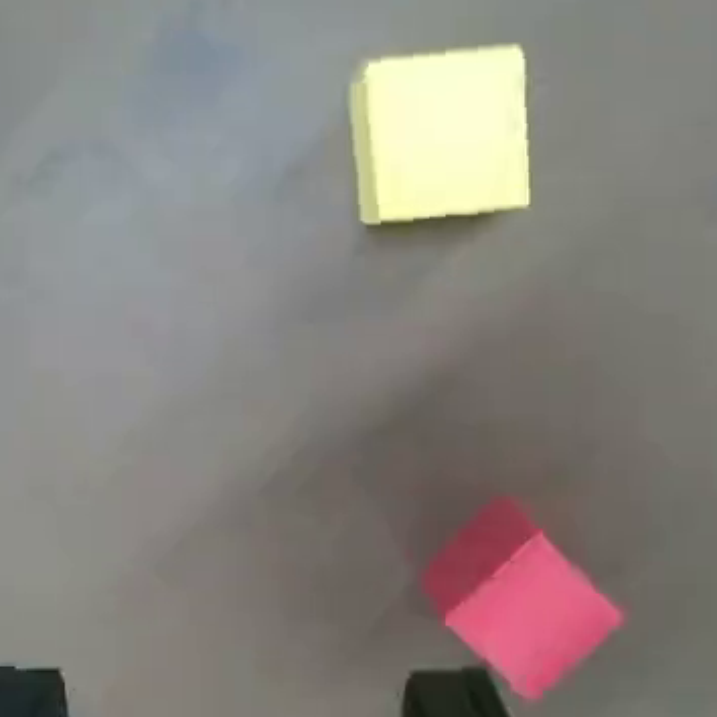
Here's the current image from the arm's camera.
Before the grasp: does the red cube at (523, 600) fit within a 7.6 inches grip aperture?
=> Yes.
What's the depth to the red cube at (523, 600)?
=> Maybe 13.8 inches.
